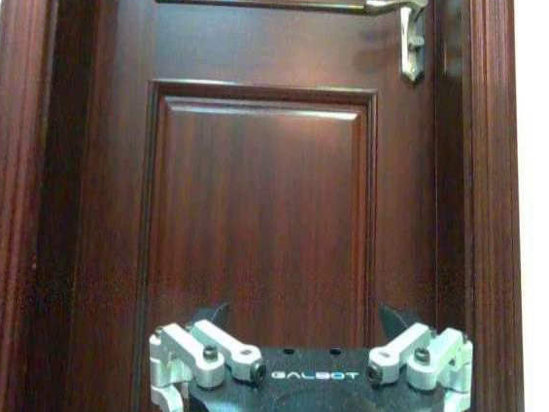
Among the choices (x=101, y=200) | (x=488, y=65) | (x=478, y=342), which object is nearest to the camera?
(x=478, y=342)

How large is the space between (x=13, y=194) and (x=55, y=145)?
0.083m

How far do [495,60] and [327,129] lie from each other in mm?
286

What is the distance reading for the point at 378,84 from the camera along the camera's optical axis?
23.87 inches

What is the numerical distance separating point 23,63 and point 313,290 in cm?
54.8

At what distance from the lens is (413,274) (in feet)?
1.870

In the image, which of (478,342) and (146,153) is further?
(146,153)

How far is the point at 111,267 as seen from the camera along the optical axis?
0.584m

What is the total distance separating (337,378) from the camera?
0.117 m

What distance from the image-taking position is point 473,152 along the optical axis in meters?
0.482

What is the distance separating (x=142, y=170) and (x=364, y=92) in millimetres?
443

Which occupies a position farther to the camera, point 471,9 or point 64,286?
point 64,286

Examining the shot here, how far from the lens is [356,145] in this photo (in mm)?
597

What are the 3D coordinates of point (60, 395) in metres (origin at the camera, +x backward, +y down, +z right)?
(-0.550, 0.245, -0.366)

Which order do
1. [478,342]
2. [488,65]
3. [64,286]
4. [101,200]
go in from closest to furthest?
[478,342] → [488,65] → [64,286] → [101,200]

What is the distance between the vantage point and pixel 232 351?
0.128 metres

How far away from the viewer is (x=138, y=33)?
628 millimetres

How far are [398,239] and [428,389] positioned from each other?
0.496 m

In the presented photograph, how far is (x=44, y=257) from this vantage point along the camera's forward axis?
0.510 meters

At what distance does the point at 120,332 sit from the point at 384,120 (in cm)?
57.7

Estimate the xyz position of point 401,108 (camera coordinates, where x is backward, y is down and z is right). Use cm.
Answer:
(-60.0, -14.4, 25.1)

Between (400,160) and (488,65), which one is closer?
(488,65)

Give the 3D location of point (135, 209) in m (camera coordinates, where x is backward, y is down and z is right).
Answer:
(-0.595, 0.005, -0.257)
